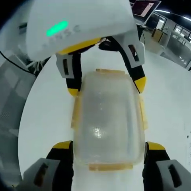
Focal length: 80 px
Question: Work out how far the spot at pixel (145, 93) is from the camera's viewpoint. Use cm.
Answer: 22.5 cm.

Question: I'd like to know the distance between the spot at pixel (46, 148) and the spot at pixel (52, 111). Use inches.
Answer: 4.0 in.

